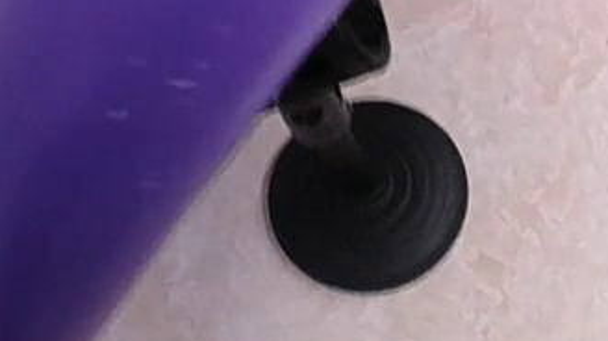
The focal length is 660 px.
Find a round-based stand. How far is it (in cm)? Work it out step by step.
Position in the image: (367, 225)
Opposite edges: (284, 250), (458, 150)
Size in pixels = √((458 − 284)² + (250 − 150)²) = 201 px
True size ≈ 11.2 cm
Depth = focal length × true size ÷ size in pixels = 660 × 11.2 ÷ 201 = 36.8 cm
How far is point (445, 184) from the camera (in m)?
0.358
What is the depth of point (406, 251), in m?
0.347
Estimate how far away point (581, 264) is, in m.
0.332
